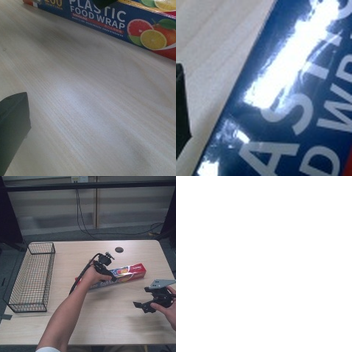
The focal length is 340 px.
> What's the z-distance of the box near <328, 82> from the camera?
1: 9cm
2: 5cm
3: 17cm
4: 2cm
1
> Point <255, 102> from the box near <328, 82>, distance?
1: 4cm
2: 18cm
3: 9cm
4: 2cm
4
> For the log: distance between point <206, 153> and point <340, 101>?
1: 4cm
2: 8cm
1
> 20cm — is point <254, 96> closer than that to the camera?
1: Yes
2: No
1
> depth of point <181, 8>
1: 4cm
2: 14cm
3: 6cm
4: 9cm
2
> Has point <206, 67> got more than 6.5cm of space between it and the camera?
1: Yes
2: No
1
